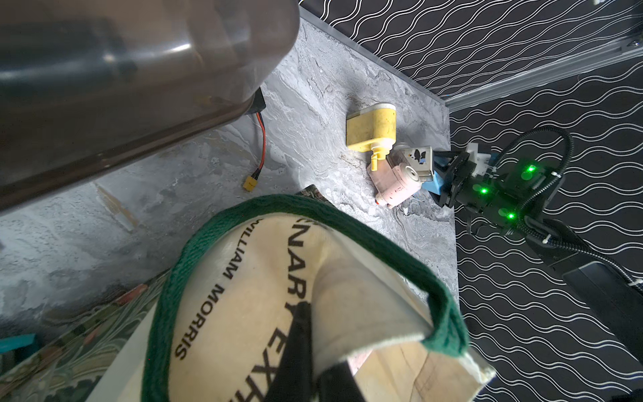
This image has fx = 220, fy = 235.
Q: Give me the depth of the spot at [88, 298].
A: The scene depth at the spot at [88, 298] is 0.20 metres.
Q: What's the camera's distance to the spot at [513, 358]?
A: The z-distance from the camera to the spot at [513, 358] is 0.63 metres.
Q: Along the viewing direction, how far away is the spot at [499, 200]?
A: Looking through the camera, the spot at [499, 200] is about 0.41 metres away.
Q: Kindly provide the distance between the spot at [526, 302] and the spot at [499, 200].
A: In the real scene, the spot at [526, 302] and the spot at [499, 200] are separated by 0.42 metres, point to point.
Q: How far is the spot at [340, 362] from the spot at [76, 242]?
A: Measured in 3D, the distance from the spot at [340, 362] to the spot at [76, 242] is 0.25 metres.
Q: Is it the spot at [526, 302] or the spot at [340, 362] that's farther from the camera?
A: Ranking the spot at [526, 302] and the spot at [340, 362] by depth, the farther comes out as the spot at [526, 302].
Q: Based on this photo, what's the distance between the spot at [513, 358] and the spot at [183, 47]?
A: The vector from the spot at [513, 358] to the spot at [183, 47] has a length of 0.95 metres.
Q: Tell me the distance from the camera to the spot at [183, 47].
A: Measured from the camera, the spot at [183, 47] is 0.07 metres away.
